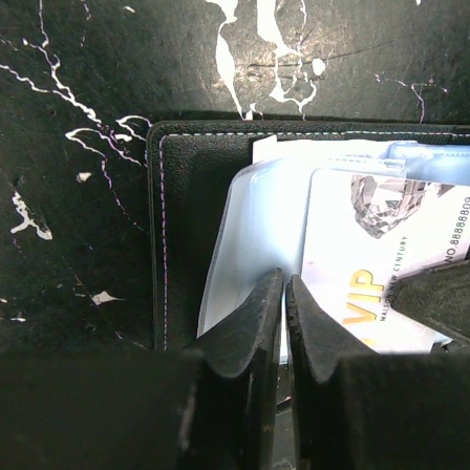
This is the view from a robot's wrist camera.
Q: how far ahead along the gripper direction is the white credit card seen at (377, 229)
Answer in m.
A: 0.008 m
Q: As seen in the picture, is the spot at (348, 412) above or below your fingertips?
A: below
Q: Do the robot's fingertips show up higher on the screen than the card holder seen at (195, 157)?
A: no
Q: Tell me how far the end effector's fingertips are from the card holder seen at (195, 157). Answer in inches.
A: 2.2 in
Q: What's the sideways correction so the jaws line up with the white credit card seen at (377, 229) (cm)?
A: right 3.2 cm
